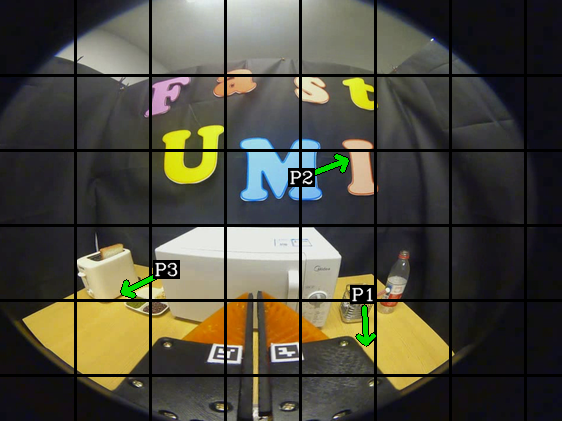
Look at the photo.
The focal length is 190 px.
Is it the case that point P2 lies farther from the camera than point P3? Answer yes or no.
yes
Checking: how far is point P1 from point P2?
79.2 cm
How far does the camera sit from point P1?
31.3 cm
